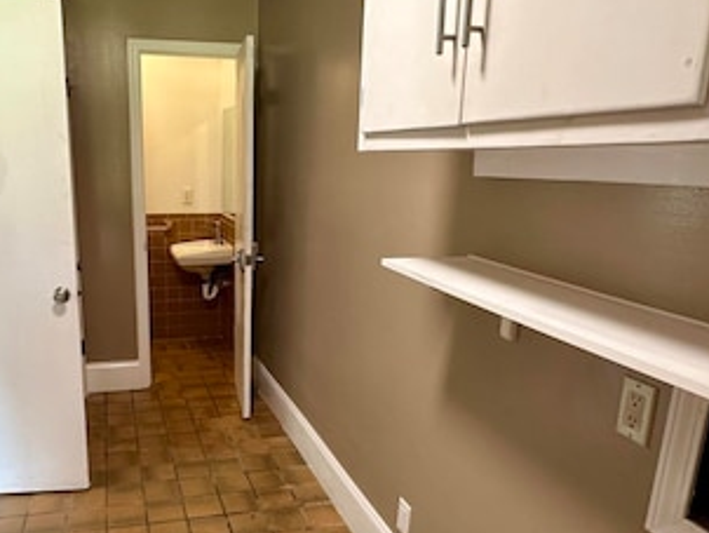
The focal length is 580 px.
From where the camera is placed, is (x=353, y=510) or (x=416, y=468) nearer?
(x=416, y=468)

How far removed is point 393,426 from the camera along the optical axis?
2010 millimetres

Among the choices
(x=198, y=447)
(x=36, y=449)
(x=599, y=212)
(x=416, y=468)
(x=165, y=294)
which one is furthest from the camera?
(x=165, y=294)

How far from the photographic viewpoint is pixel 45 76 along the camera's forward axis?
2.03 metres

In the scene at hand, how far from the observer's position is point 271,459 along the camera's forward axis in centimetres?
276

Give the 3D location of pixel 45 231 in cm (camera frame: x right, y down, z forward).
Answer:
(-123, -14, 210)

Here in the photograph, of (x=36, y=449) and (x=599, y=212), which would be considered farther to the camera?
(x=36, y=449)

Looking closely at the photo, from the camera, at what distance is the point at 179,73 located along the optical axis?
4128mm

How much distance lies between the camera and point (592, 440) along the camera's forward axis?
1.25 metres

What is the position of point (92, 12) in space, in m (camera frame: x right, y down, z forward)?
(-1.46, -1.39, 3.06)

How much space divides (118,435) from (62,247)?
1.21m

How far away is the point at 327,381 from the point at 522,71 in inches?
71.6

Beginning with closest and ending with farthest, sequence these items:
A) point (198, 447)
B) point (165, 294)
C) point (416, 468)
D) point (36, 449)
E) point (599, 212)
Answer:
1. point (599, 212)
2. point (416, 468)
3. point (36, 449)
4. point (198, 447)
5. point (165, 294)

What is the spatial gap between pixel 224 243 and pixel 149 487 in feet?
7.05

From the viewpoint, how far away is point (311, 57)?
265 centimetres

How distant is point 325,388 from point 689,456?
1703 millimetres

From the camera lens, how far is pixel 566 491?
1.31 meters

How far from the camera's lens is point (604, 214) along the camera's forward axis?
4.05 feet

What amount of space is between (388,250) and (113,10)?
7.40ft

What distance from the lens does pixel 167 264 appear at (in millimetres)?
4216

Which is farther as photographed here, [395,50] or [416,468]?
[416,468]

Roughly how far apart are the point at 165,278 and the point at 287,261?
1.57 m

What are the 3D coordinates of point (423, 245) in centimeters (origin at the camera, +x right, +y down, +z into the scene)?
(18, -6, 183)
